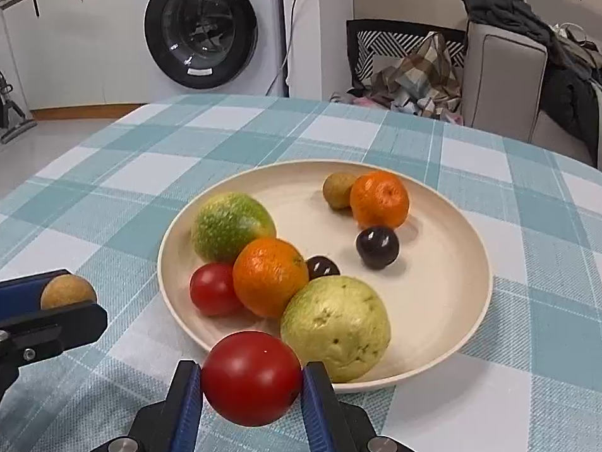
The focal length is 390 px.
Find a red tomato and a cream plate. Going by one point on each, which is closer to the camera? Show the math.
Red tomato: pixel (251, 374), depth ≈ 11.0 cm
Cream plate: pixel (437, 289), depth ≈ 21.4 cm
Depths: 11.0 < 21.4
Closer to the camera: red tomato
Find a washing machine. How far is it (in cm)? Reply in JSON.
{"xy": [208, 6], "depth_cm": 129.5}
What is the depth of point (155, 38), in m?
1.28
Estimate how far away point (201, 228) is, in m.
0.21
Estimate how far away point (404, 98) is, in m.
1.40
